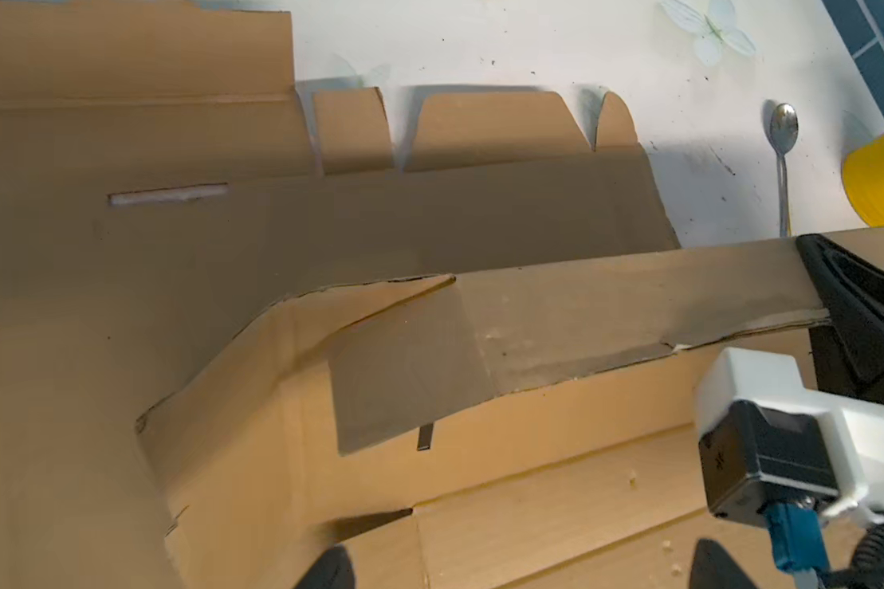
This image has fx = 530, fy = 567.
- the cardboard box near 41,293 forward separation from fingertips along the tool axis: 17.0 centimeters
- lateral correction for the cardboard box near 41,293: 23.1 centimeters left
